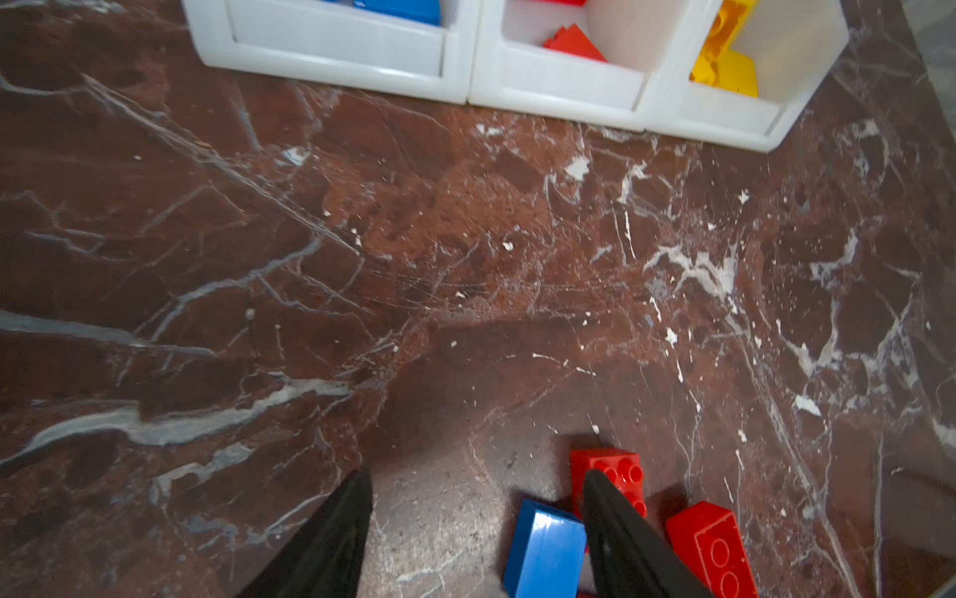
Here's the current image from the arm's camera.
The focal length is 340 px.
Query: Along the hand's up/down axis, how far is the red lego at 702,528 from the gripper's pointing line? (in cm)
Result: down 10.0
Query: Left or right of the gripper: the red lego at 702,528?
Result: right
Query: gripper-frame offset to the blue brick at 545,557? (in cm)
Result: right 3.5, then down 9.1, then forward 3.1
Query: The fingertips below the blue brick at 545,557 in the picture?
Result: no
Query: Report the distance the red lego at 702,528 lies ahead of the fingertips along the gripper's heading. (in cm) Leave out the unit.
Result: 4.8
